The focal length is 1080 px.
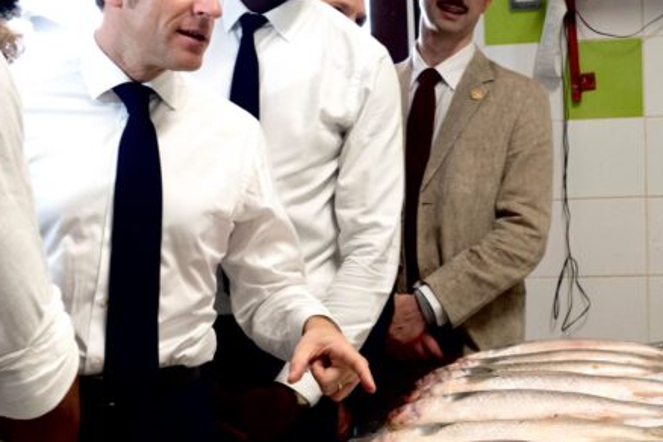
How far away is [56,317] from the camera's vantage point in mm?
1681

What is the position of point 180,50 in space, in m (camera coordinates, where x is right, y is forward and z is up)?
(-0.31, 2.26, 0.35)

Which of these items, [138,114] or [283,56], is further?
[283,56]

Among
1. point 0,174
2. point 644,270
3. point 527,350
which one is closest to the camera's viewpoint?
point 0,174

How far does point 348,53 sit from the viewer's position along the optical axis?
2948mm

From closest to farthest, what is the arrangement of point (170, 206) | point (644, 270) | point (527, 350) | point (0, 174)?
point (0, 174) → point (170, 206) → point (527, 350) → point (644, 270)

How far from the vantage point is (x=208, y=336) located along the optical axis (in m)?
2.23

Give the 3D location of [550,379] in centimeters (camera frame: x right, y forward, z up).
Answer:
(48, 233, -35)

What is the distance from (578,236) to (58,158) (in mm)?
2869

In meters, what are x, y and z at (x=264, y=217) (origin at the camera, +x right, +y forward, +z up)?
(-0.15, 2.40, 0.01)

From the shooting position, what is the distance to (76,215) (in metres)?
2.14

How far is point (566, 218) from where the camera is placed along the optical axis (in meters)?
4.58

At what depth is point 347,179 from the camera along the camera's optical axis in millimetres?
2890

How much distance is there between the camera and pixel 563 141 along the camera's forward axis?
4.57 meters

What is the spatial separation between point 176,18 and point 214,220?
0.42 metres

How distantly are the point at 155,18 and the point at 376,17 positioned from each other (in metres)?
2.73

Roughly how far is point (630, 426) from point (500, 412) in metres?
0.26

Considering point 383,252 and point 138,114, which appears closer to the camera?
point 138,114

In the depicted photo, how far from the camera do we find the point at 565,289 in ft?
15.1

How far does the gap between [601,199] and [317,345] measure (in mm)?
2693

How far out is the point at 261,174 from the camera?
240 centimetres

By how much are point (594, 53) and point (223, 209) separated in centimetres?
270

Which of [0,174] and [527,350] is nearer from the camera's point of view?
[0,174]
